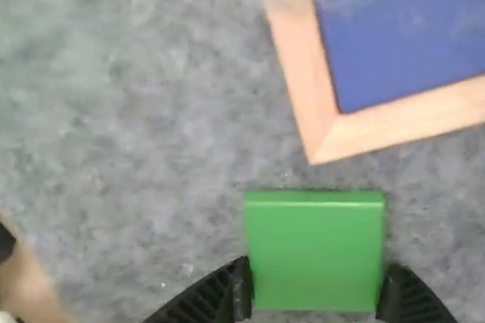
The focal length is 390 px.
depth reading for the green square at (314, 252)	5 inches
